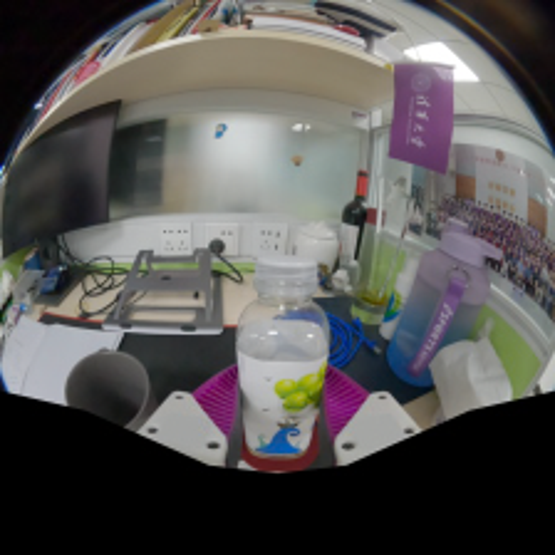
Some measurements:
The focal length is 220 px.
[request] What's farther from the viewpoint: the purple translucent jug at (x=439, y=308) or the dark bottle at (x=355, y=244)?
a: the dark bottle
b: the purple translucent jug
[reply] a: the dark bottle
[request] In three-dimensional space, how far apart are the purple translucent jug at (x=439, y=308) and pixel (x=323, y=122)?
a: 146.7 cm
b: 85.0 cm
c: 253.2 cm
d: 49.2 cm
[reply] d: 49.2 cm
[request] How far from the camera would you say pixel (x=367, y=362) is?
a: 28.6 cm
b: 52.0 cm
[reply] a: 28.6 cm
[request] Does pixel (x=211, y=335) sit beyond the 20 cm mark from the camera?
a: No
b: Yes
[reply] b: Yes
[request] Which one's further back, pixel (x=454, y=320) or pixel (x=350, y=206)?
a: pixel (x=350, y=206)
b: pixel (x=454, y=320)
[reply] a: pixel (x=350, y=206)
[request] camera to pixel (x=256, y=367) distance pls
a: 19.9 cm
b: 10.2 cm
c: 5.2 cm
[reply] b: 10.2 cm
[request] From this vantage point, how far off is pixel (x=132, y=244)?
a: 20.6 cm
b: 44.9 cm
[reply] b: 44.9 cm
[request] How far is the dark bottle at (x=355, y=244) away from pixel (x=132, y=244)?
a: 9.0 cm
b: 54.7 cm
c: 30.0 cm
d: 16.4 cm
[reply] b: 54.7 cm
